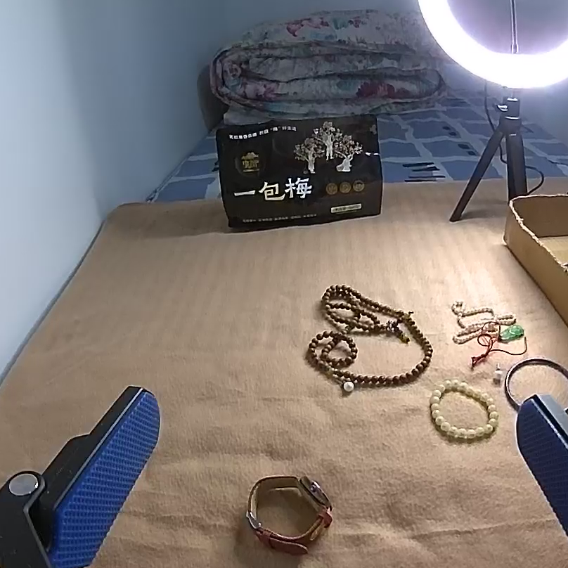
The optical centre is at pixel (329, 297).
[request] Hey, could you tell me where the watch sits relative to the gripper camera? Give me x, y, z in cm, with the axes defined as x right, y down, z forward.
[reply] (-3.3, 17.6, 24.0)
